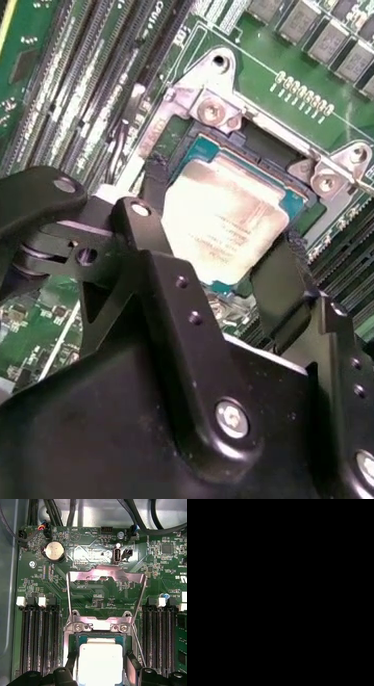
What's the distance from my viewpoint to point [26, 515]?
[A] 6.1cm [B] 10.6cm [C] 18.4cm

[C]

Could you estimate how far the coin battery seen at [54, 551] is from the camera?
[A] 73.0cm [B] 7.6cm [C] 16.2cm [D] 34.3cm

[C]

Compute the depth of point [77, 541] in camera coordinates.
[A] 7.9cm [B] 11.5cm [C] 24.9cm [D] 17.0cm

[D]

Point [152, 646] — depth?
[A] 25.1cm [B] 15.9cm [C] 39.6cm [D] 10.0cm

[B]

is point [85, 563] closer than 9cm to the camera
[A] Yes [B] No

[B]

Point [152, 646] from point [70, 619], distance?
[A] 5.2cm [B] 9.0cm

[B]

